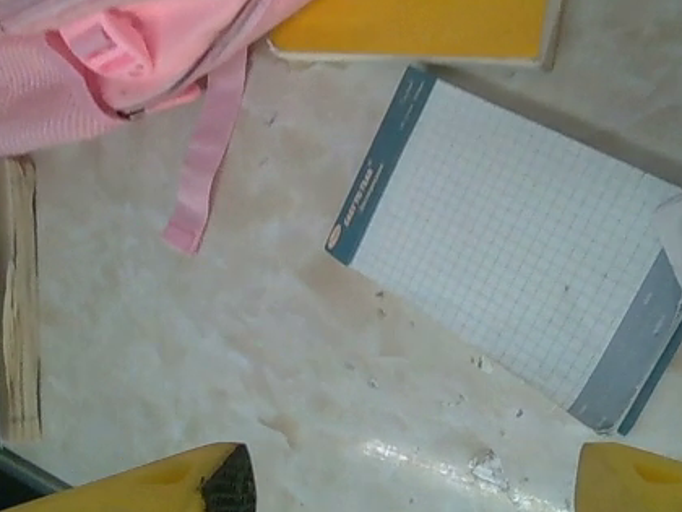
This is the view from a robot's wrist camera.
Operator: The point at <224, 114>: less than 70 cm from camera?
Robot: Yes
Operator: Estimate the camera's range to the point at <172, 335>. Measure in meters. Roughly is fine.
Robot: About 0.37 m
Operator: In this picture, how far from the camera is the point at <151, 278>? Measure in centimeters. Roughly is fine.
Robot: About 38 cm
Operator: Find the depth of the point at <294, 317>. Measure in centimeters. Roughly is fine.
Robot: About 32 cm
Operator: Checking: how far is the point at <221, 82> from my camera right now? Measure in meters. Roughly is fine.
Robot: About 0.35 m
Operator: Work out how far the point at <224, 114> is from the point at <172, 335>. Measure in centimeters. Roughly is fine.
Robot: About 13 cm
